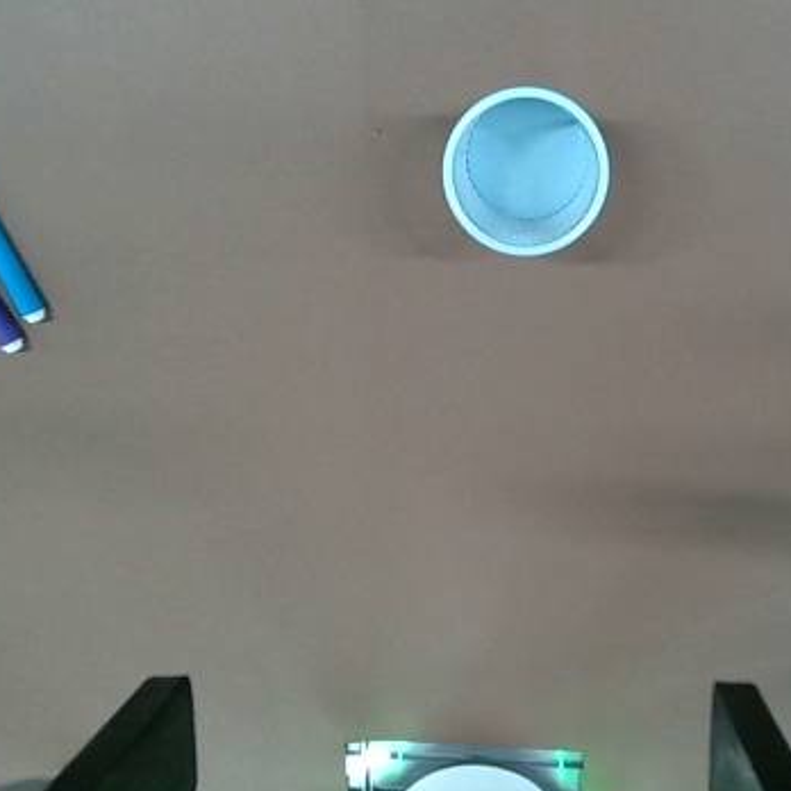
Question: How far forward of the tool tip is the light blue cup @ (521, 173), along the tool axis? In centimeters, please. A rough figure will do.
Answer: 42 centimeters

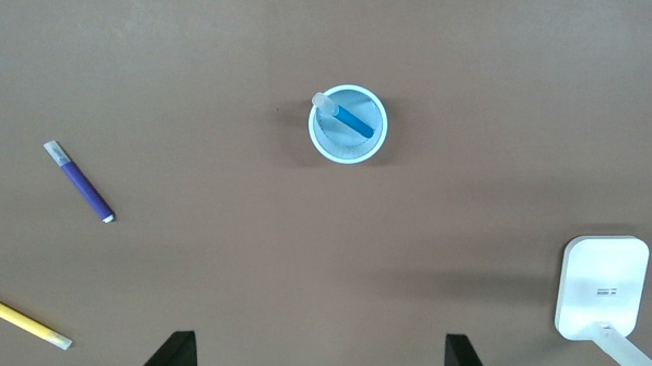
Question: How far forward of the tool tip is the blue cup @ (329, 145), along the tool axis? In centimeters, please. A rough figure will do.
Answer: 39 centimeters

